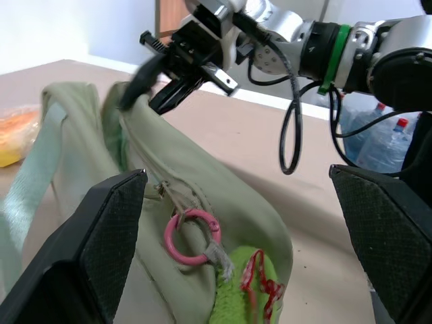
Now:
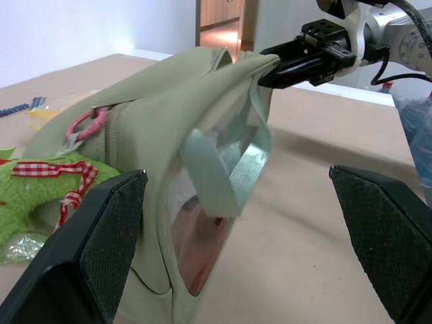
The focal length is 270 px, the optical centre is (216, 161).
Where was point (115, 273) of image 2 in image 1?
on the gripper
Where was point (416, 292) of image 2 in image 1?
on the gripper
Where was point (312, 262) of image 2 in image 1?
hidden
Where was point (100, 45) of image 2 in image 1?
[48, 49]
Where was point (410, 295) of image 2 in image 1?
on the gripper
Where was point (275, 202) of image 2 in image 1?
hidden
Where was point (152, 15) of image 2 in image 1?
[107, 20]
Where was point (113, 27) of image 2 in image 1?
[63, 31]
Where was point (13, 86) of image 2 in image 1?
out of view
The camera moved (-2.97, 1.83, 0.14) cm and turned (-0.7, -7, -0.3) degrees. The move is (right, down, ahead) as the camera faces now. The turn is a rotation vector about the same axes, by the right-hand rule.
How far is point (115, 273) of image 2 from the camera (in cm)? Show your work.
Same point in image 1: it moves with the camera, so can't triangulate
Depth by eye ≈ 7.1 cm
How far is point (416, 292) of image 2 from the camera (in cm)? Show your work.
Same point in image 1: it moves with the camera, so can't triangulate
Depth by eye ≈ 6.1 cm
